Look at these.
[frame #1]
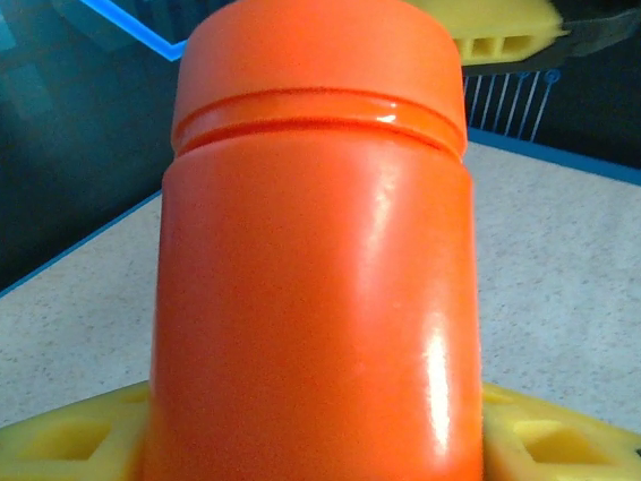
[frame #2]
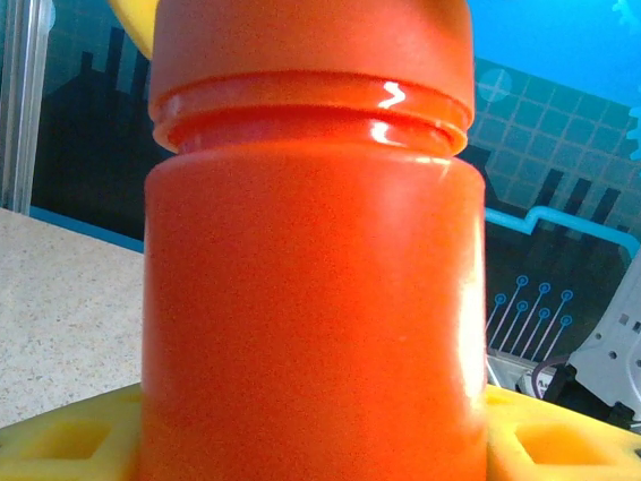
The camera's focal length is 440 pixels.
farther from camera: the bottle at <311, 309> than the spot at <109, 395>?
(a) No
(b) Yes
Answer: a
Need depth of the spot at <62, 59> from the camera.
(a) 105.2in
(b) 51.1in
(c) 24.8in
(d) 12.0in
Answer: c
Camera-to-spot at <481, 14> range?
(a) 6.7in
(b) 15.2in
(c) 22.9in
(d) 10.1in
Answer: c
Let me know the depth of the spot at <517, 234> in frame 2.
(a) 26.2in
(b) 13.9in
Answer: a
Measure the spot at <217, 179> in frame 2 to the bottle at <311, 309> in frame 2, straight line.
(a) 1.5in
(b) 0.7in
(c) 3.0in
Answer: b
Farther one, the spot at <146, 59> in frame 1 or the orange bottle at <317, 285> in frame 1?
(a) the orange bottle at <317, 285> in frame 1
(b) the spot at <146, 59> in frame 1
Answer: b
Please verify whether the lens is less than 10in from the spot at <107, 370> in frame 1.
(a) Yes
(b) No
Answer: b
